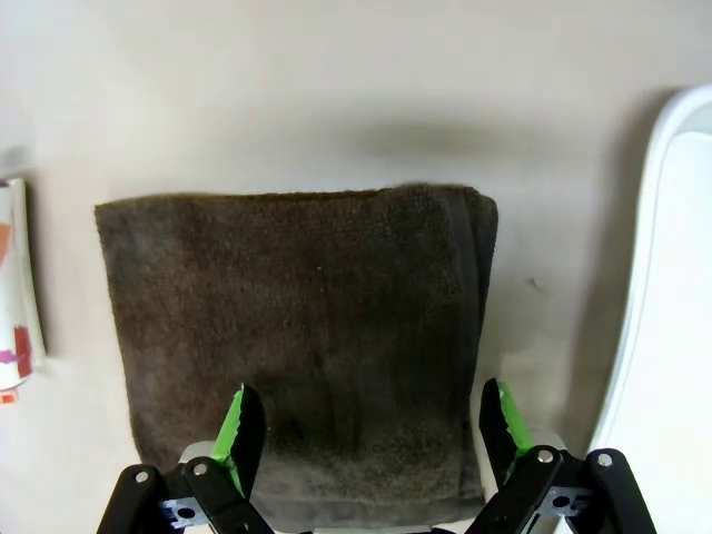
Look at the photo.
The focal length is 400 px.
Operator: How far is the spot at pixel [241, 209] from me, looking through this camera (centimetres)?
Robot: 14.7 centimetres
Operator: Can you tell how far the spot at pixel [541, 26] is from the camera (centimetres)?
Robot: 12.4 centimetres
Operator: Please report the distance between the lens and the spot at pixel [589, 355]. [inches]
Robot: 5.8 inches
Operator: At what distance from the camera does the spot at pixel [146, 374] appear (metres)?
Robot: 0.172 metres
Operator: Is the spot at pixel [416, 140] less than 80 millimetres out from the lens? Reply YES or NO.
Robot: NO
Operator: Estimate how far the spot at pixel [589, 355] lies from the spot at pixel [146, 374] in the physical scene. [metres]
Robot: 0.198 metres
